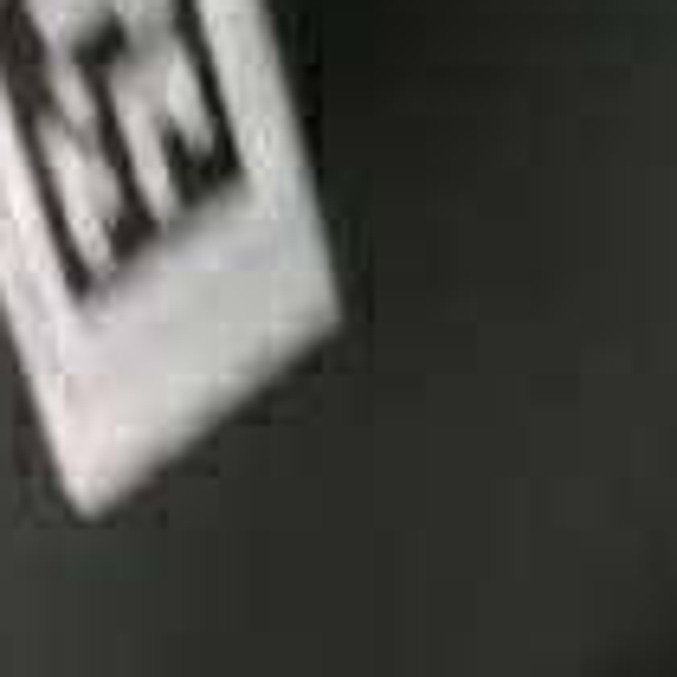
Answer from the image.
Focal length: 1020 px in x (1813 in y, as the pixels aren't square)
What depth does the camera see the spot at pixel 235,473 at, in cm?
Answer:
15.1
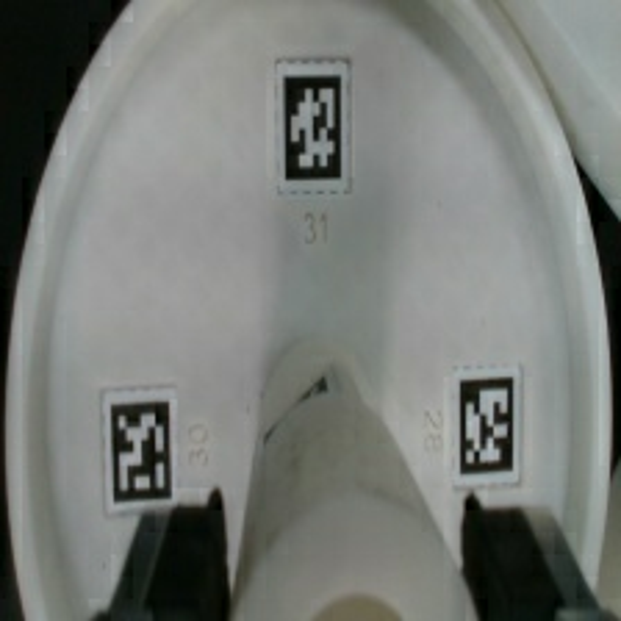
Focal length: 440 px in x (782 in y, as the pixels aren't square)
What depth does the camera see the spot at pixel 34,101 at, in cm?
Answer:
15.1
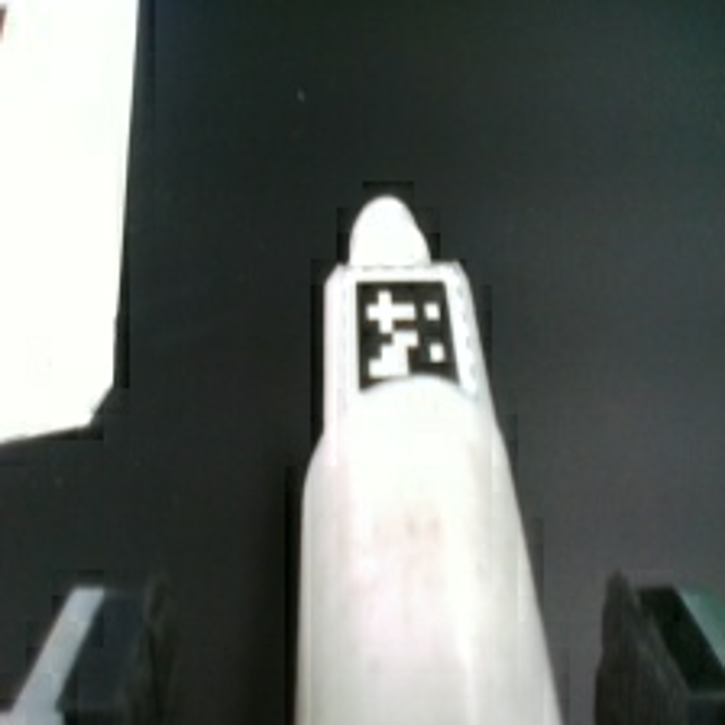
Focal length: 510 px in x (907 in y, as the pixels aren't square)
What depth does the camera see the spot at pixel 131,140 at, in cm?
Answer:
17.2
